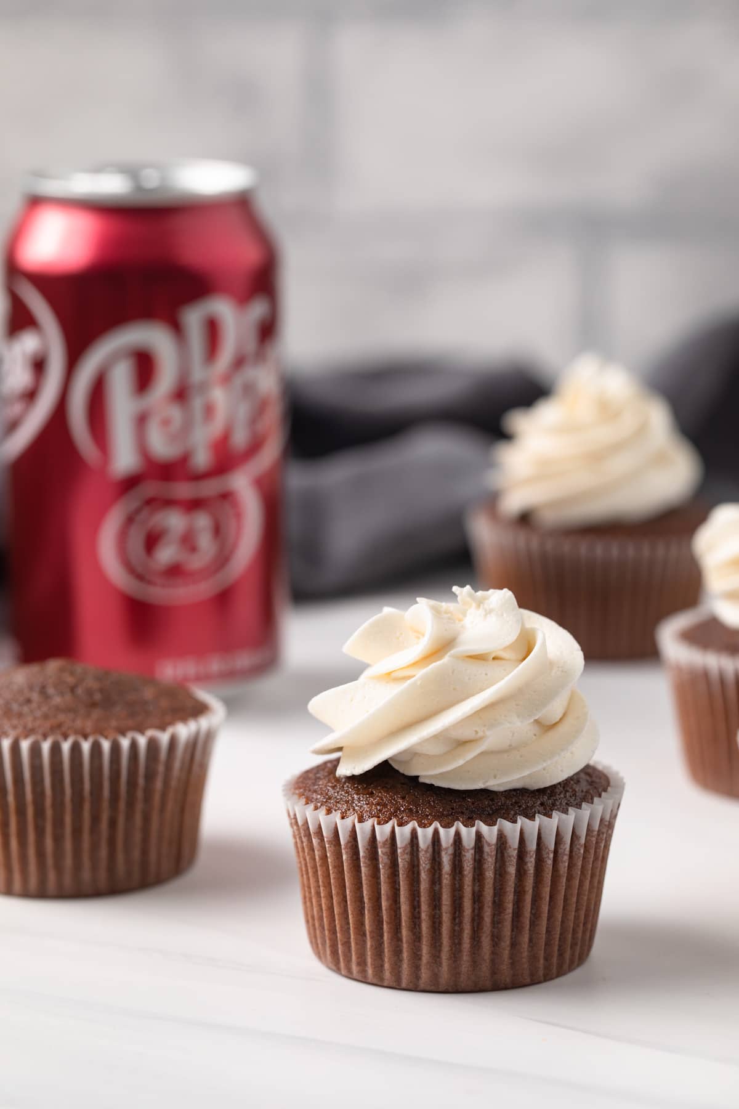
> how far away is the frosted chocolate cupcake at pixel column 456, row 803 from the camera in this shot
[inches]
20.1 inches
> camera to the aluminum can top at pixel column 143, row 183 distance pls
[inches]
26.4 inches
> Pick the nearer of the spot at pixel column 711, row 346 and the white frosting swirl at pixel column 461, row 697.
the white frosting swirl at pixel column 461, row 697
